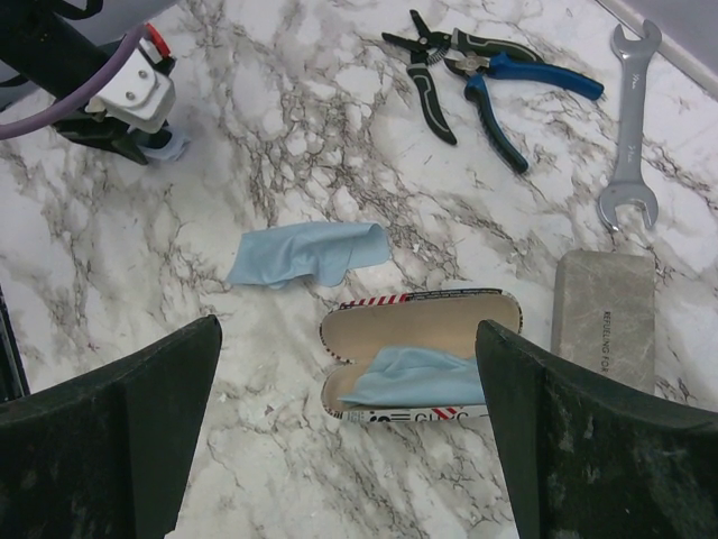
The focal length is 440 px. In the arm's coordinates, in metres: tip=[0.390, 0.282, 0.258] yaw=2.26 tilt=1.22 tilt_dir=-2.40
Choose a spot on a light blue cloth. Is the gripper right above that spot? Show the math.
Light blue cloth: at (277, 255)
Going straight down, the gripper lands at: (397, 386)
Gap right in the picture ≈ -0.108 m
Gap up in the picture ≈ 0.122 m
Picture right, in the arm's axes = (cos(yaw), sin(yaw)) = (cos(2.26), sin(2.26)) = (-0.636, 0.772)
Picture up, in the arm's axes = (-sin(yaw), cos(yaw)) = (-0.772, -0.636)
Move = gap right × picture right + gap up × picture up = -0.108 × (-0.636, 0.772) + 0.122 × (-0.772, -0.636) = (-0.025, -0.161) m
Target = tip + move = (0.390, 0.282) + (-0.025, -0.161) = (0.365, 0.121) m
Distance to move = √((-0.025)² + (-0.161)²) = 0.163 m
Lined up (within 0.02 m)? 0.163 ≥ 0.02, so no
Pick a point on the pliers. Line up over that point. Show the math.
Pliers: at (467, 44)
Going straight down, the gripper lands at: (397, 386)
Gap right in the picture ≈ 0.086 m
Gap up in the picture ≈ 0.342 m
Picture right, in the arm's axes = (cos(yaw), sin(yaw)) = (cos(2.26), sin(2.26)) = (-0.636, 0.772)
Picture up, in the arm's axes = (-sin(yaw), cos(yaw)) = (-0.772, -0.636)
Move = gap right × picture right + gap up × picture up = 0.086 × (-0.636, 0.772) + 0.342 × (-0.772, -0.636) = (-0.319, -0.151) m
Target = tip + move = (0.390, 0.282) + (-0.319, -0.151) = (0.071, 0.131) m
Distance to move = √((-0.319)² + (-0.151)²) = 0.353 m
Lined up already (within 0.02 m)? 0.353 ≥ 0.02, so no
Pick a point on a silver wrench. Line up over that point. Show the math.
Silver wrench: at (626, 188)
Going straight down, the gripper lands at: (397, 386)
Gap right in the picture ≈ 0.207 m
Gap up in the picture ≈ 0.164 m
Picture right, in the arm's axes = (cos(yaw), sin(yaw)) = (cos(2.26), sin(2.26)) = (-0.636, 0.772)
Picture up, in the arm's axes = (-sin(yaw), cos(yaw)) = (-0.772, -0.636)
Move = gap right × picture right + gap up × picture up = 0.207 × (-0.636, 0.772) + 0.164 × (-0.772, -0.636) = (-0.258, 0.055) m
Target = tip + move = (0.390, 0.282) + (-0.258, 0.055) = (0.132, 0.337) m
Distance to move = √((-0.258)² + 0.055²) = 0.264 m
Lined up already (within 0.02 m)? 0.264 ≥ 0.02, so no
